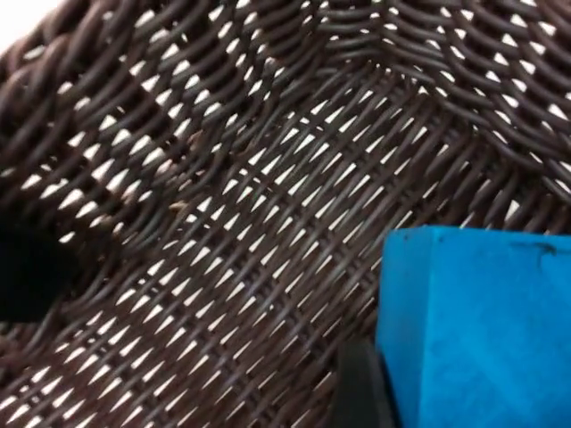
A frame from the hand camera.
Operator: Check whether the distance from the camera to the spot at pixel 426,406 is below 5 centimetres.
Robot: No
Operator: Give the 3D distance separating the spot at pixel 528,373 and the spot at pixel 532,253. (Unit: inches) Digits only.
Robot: 0.7
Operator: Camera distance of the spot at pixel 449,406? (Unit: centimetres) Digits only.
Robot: 8.3
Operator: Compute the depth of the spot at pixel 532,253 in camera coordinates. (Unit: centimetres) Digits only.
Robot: 8.5
